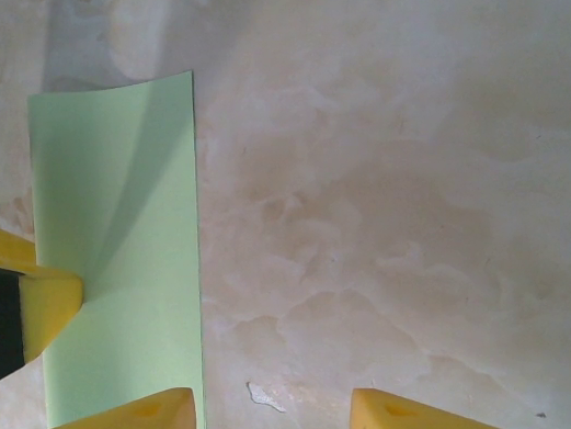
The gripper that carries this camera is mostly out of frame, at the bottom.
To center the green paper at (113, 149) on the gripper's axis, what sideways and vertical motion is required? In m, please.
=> It's 0.069 m left and 0.029 m up.
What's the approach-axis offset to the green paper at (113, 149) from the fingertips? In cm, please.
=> 12.0 cm forward.
